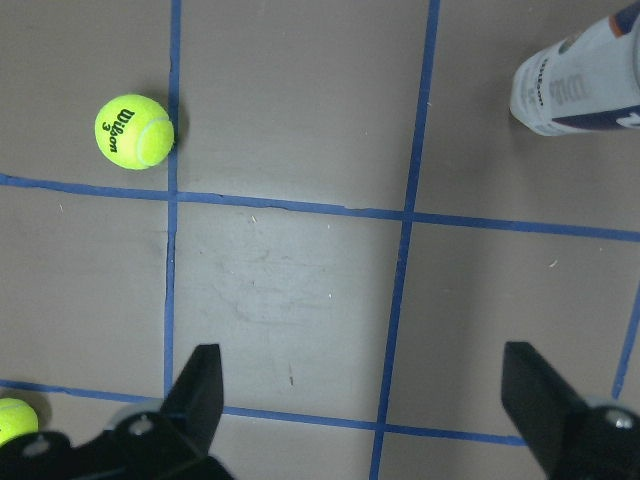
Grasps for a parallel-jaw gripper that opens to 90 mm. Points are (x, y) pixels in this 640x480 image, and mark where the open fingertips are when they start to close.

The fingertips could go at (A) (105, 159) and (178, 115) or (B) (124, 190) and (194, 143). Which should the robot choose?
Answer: A

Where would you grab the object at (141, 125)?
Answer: [[134, 82], [141, 179]]

